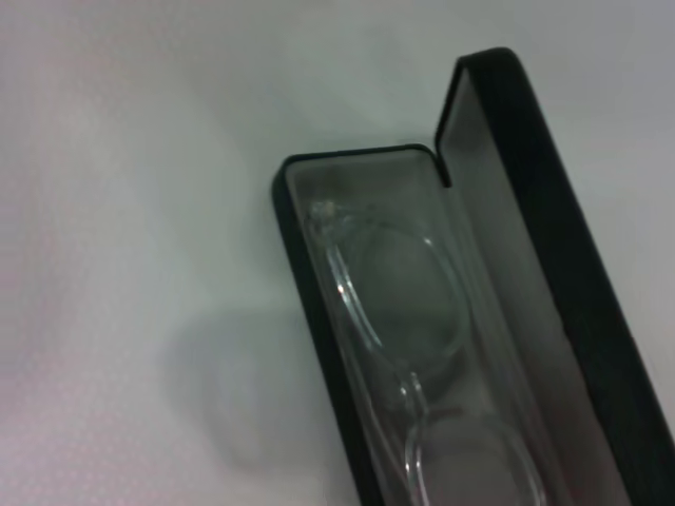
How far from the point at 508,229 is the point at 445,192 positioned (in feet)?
0.164

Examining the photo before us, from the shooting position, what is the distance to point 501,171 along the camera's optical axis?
184 millimetres

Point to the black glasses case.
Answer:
(315, 316)

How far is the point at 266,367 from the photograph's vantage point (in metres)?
0.208

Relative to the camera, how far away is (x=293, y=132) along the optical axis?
0.238m

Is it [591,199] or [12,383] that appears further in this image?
[591,199]

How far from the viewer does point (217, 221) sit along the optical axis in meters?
0.217

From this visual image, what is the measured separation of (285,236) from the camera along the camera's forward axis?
0.722ft

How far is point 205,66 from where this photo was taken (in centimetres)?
23.4

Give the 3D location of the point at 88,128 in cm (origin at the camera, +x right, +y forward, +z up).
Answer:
(-8.4, 21.1, 4.2)

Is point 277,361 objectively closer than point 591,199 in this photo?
Yes

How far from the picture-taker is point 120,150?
21.3 centimetres

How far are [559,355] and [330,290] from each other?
0.074m

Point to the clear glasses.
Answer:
(405, 316)

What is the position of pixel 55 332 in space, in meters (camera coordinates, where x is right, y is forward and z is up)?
(-0.084, 0.188, -0.023)

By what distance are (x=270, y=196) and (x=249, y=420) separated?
77 millimetres

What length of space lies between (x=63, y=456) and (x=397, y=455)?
9.7cm

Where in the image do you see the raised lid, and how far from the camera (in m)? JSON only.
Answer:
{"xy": [548, 231], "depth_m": 0.175}

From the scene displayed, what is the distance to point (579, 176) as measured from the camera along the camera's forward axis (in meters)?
0.286
